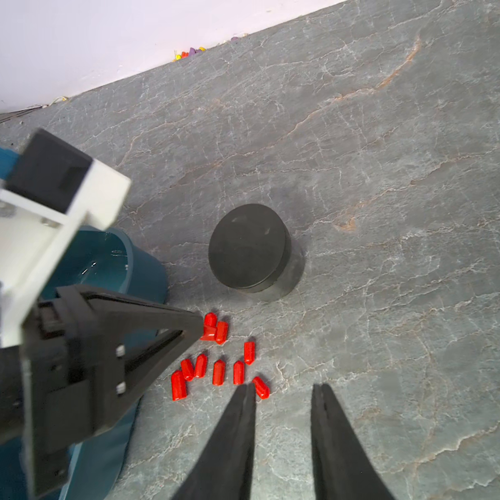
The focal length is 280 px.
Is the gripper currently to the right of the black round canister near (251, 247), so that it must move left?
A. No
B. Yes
B

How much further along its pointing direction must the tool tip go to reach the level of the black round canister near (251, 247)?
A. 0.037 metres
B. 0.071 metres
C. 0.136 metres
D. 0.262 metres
C

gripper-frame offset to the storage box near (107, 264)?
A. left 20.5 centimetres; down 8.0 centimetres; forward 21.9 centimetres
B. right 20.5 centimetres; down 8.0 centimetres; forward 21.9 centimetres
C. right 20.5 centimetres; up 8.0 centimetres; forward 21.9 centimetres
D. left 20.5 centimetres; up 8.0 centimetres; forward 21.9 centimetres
A

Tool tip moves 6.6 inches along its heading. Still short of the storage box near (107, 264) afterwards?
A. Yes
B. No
A

